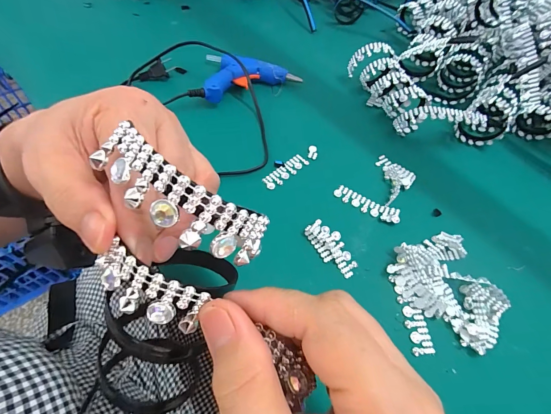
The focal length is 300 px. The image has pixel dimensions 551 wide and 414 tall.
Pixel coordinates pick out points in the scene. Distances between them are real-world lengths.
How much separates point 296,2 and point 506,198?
52.4cm

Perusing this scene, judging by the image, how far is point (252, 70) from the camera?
452 millimetres

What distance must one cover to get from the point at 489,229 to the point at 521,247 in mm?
37

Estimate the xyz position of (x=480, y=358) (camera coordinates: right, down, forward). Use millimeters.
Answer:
(190, 141, 280)

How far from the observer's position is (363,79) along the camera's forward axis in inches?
17.69

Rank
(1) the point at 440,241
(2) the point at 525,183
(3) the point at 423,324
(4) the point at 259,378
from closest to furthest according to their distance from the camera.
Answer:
(4) the point at 259,378, (3) the point at 423,324, (1) the point at 440,241, (2) the point at 525,183

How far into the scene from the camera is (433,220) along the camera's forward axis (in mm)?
354

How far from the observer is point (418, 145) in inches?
16.51

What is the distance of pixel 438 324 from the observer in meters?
0.29

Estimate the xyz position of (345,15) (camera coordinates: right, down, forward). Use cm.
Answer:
(13.9, -37.8, 59.7)

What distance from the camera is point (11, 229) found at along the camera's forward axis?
248 millimetres

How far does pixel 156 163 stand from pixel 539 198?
0.47 metres

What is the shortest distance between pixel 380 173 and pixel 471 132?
17.6 centimetres

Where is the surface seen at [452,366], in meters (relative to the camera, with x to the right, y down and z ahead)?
(0.161, 0.145, 0.275)

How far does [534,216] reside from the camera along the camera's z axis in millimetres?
374

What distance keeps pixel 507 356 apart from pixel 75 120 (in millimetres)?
385

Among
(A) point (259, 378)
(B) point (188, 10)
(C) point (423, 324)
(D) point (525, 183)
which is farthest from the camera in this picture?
(B) point (188, 10)

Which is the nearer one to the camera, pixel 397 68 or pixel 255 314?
pixel 255 314

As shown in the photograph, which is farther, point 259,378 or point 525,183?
point 525,183

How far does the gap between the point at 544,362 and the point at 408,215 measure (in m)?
0.18

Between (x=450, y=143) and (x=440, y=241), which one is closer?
(x=440, y=241)

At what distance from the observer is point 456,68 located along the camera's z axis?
1.687 ft

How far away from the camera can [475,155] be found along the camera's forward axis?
1.374 feet
